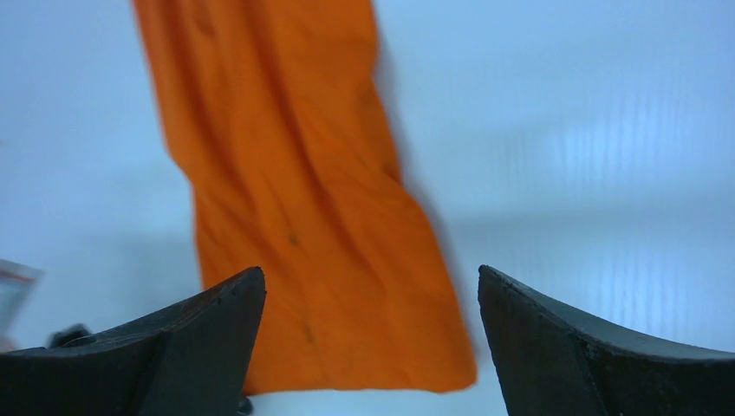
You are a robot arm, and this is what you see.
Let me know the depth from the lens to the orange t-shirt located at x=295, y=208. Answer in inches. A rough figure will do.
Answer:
10 inches.
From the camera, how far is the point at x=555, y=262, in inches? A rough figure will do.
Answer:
8 inches.
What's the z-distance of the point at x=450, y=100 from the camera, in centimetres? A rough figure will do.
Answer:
21 centimetres.
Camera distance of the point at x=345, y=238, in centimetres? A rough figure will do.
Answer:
24 centimetres.
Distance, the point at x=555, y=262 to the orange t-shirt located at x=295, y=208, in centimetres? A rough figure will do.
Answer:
16 centimetres.
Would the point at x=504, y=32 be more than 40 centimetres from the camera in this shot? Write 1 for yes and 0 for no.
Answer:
0
